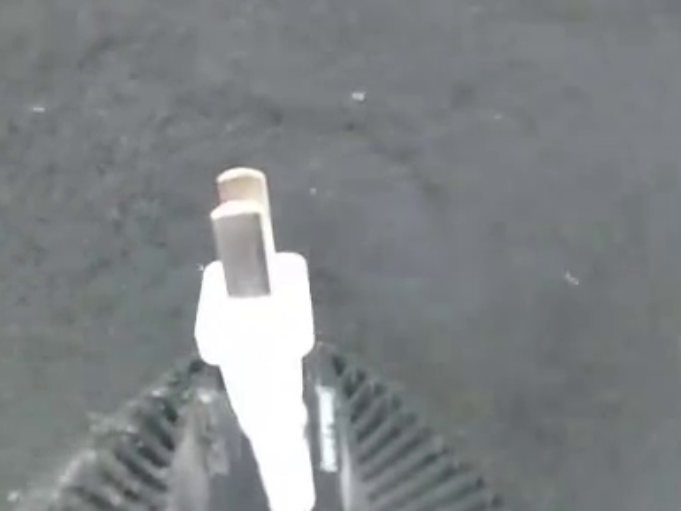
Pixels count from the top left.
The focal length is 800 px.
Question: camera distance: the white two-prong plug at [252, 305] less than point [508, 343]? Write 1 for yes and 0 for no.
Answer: 1

